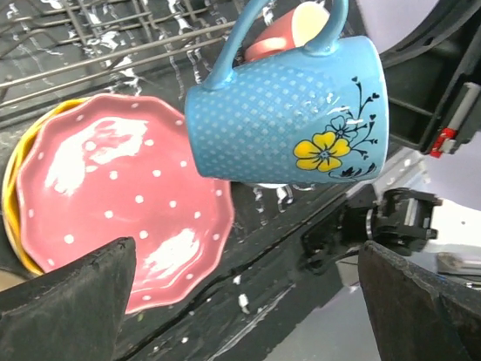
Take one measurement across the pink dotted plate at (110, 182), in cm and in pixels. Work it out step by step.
True size ≈ 19.1 cm
Edges: (32, 150), (223, 246)
Size in pixels = sqrt((223 - 32)^2 + (246 - 150)^2) = 214 px
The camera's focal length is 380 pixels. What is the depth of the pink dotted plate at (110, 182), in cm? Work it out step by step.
Depth = focal length * true size / size in pixels = 380 * 19.1 / 214 = 33.9 cm
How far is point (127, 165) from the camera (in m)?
0.349
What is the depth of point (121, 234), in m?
0.339
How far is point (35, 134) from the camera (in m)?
0.299
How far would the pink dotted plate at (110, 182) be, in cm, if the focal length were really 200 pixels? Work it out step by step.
Depth = focal length * true size / size in pixels = 200 * 19.1 / 214 = 17.9 cm
